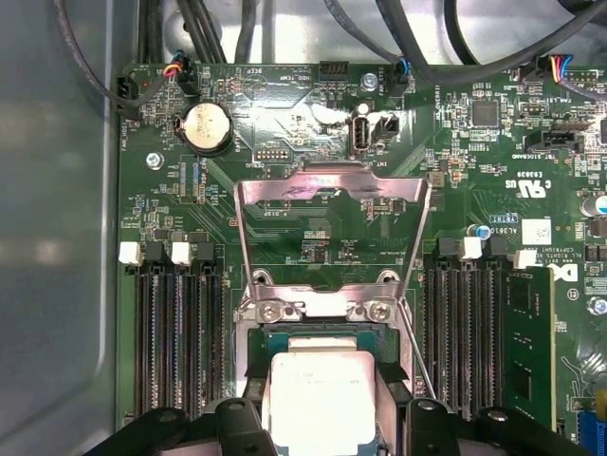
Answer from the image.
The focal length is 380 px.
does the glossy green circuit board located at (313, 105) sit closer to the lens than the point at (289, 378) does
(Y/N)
N
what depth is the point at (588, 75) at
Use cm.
It's about 16.9 centimeters away.
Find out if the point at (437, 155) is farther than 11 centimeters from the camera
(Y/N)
Y
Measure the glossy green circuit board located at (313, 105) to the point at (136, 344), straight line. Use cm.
They're about 13.0 centimeters apart.
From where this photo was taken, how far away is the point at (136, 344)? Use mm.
Looks like 162 millimeters.
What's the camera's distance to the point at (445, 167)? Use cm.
Approximately 16.7 centimeters.
